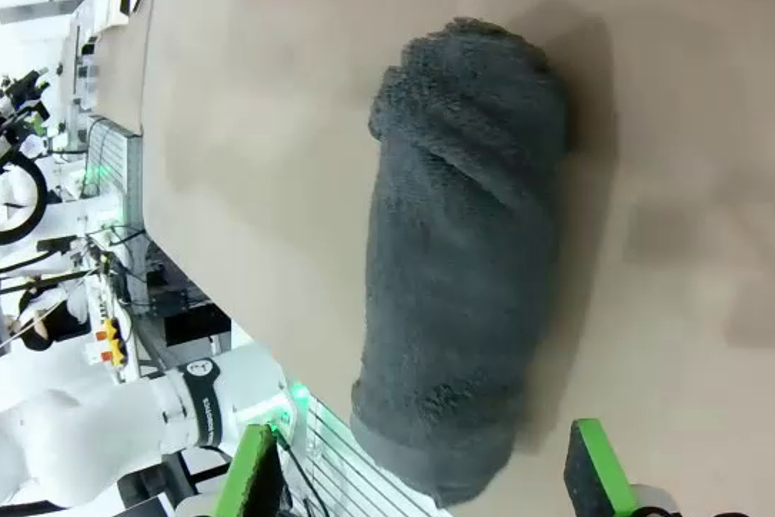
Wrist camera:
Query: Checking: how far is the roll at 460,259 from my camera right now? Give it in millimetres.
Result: 188 mm
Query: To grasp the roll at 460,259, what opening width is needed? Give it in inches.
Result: 3.1 in
